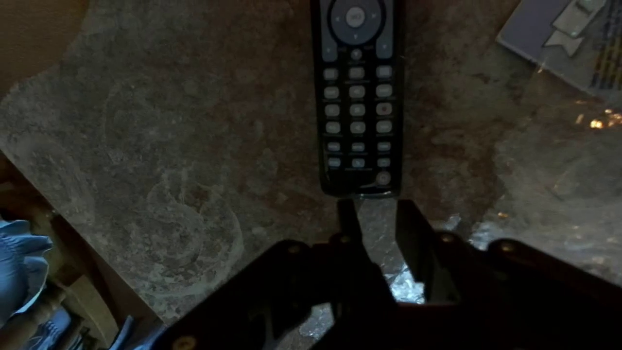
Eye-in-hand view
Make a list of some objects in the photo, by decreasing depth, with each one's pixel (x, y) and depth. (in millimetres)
blue ruffled fabric: [24, 269], 482 mm
black remote control: [358, 44], 168 mm

